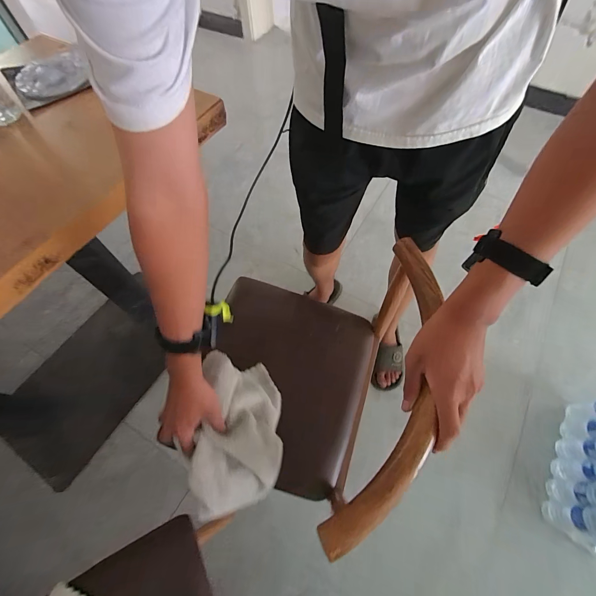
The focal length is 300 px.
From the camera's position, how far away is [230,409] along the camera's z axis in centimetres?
51.5

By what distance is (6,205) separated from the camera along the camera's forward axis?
1.584 feet

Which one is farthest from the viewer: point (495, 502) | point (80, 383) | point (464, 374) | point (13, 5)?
point (13, 5)

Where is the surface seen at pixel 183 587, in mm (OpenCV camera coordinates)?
(-181, 458, 479)

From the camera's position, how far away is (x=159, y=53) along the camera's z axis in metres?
0.21

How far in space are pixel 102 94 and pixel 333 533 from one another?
17.07 inches

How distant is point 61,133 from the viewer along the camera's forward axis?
1.896 feet

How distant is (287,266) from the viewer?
1266 millimetres

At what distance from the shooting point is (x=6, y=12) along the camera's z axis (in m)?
1.43

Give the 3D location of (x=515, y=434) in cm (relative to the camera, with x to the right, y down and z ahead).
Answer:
(66.8, 41.9, 92.8)

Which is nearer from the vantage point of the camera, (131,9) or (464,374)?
(131,9)

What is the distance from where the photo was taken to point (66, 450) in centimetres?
88.6

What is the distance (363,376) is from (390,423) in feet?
1.27

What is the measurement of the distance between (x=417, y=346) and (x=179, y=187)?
1.028 feet

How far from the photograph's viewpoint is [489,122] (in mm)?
435

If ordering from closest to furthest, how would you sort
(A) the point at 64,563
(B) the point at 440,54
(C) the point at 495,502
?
1. (B) the point at 440,54
2. (A) the point at 64,563
3. (C) the point at 495,502

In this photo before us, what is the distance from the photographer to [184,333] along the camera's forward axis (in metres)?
0.39

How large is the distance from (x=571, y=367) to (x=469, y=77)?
108.3 cm

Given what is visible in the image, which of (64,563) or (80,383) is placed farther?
(80,383)

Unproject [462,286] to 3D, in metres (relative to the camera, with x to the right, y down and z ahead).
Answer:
(0.181, -0.013, 0.331)

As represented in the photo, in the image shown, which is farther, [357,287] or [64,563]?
[357,287]

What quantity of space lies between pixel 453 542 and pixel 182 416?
2.767 feet

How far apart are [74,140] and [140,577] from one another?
766 mm
